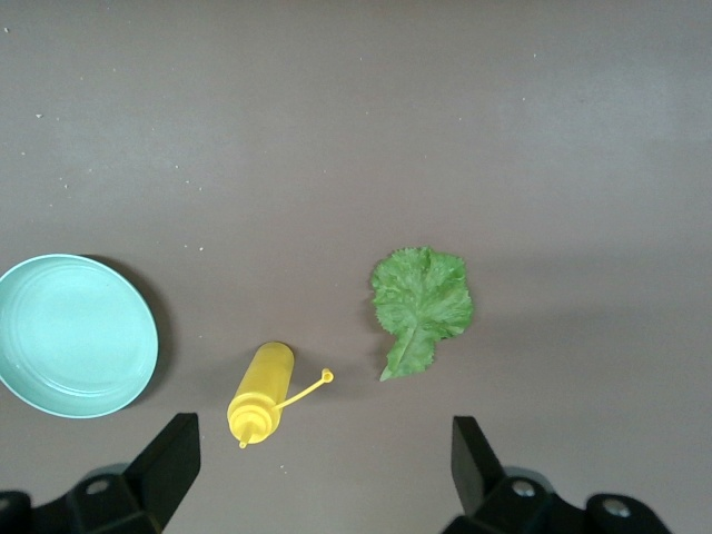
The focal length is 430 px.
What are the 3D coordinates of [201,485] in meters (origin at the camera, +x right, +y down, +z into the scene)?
(-0.205, 0.283, 0.558)

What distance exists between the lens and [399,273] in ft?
1.64

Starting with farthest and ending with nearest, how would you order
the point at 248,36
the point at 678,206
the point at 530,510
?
the point at 678,206, the point at 248,36, the point at 530,510

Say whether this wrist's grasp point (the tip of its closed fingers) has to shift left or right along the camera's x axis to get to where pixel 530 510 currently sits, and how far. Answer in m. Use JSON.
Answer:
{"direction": "right", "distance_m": 0.050}

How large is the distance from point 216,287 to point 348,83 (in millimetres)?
275

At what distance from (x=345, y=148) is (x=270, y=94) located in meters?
0.10

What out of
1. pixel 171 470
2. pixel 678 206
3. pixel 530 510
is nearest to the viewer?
pixel 530 510

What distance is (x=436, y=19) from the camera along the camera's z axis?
45.4 cm

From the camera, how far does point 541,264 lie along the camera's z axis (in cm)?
50.5

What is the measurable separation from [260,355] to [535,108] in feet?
1.34

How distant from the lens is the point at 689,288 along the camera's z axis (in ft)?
1.68

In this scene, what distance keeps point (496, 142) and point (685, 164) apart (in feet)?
0.72

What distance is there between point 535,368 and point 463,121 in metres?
0.31

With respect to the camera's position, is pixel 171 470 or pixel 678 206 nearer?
pixel 171 470

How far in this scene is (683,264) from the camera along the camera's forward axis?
50.6 cm

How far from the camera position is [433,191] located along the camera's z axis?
0.49m

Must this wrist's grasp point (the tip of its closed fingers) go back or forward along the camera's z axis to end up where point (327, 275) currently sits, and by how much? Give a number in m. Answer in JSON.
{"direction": "forward", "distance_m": 0.342}

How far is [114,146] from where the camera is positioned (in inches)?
18.72

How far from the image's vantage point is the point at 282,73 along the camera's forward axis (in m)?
0.46

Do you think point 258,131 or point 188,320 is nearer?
point 258,131

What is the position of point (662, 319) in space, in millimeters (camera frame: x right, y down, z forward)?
(369, 62, 518)

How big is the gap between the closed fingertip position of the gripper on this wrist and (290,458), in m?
0.43

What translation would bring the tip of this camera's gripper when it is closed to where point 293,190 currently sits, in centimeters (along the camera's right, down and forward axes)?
(-6.3, -14.8, 32.3)

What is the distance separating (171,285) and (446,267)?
1.057 feet

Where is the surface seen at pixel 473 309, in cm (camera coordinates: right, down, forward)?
(13.4, 4.8, 50.3)

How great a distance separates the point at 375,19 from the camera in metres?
0.45

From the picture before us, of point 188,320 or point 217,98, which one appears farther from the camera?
point 188,320
